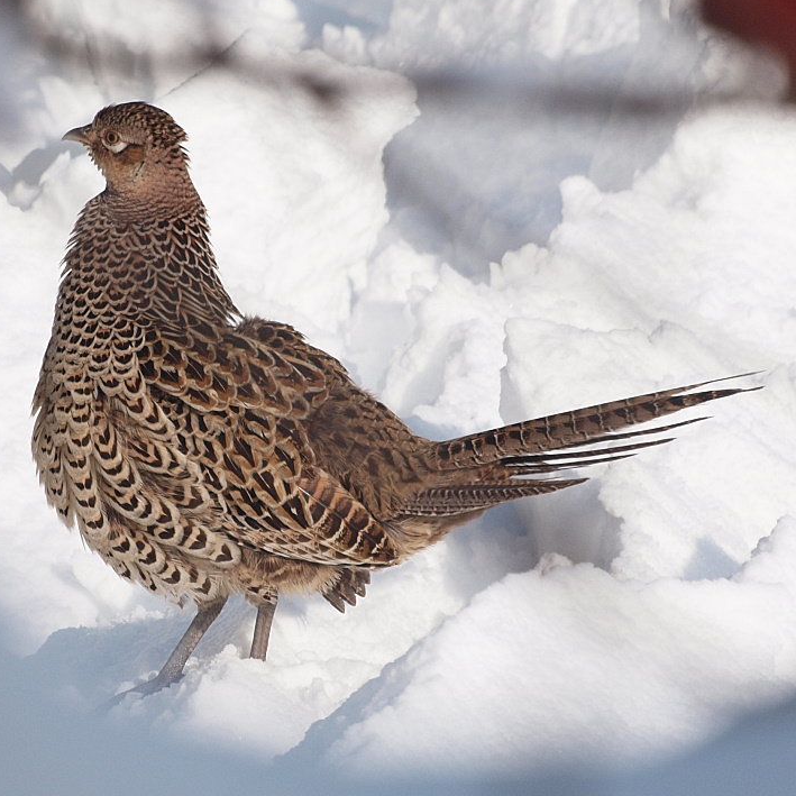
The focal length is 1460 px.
Q: Work out how far pixel (401,201) is from the camera's viewpoint. (Unit: inches) A rough figure will do. Don't use digits.
A: forty-eight inches
Q: Depth of the pheasant @ (252,418) from the viewer (inches)? A rough figure will do. Don't use digits.
A: thirty-three inches
Q: Pixel (360,221) or pixel (697,551), farther from camera?
A: pixel (360,221)
Q: Depth to pixel (737,177), please. (Unit: inches) A rough figure will do. Don't use digits.
A: forty-six inches
Q: How far is the pheasant @ (252,418) away from pixel (697,551) (inches)? A rough figure will do. Don't use digits.
A: twelve inches
Q: Can you measure pixel (360,221) to pixel (401,201) (inches)? A rough figure will do. Don't use digits.
A: two inches
